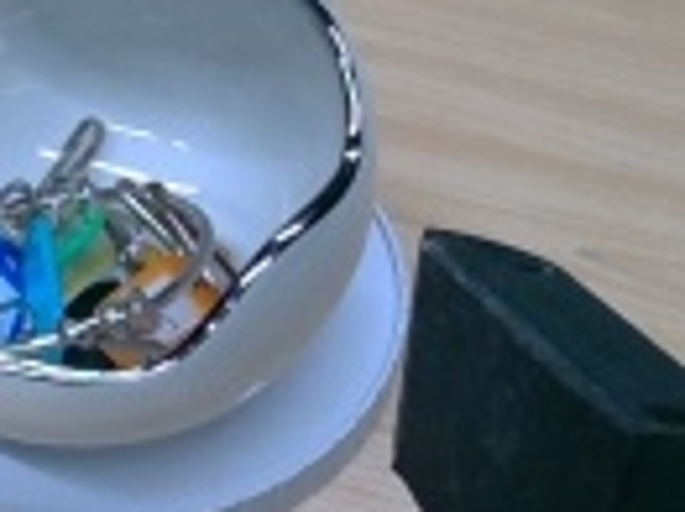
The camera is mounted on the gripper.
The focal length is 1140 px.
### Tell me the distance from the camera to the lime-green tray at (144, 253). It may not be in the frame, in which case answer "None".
None

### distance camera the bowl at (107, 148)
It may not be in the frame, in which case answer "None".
317 millimeters

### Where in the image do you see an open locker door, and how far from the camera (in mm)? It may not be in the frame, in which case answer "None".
None

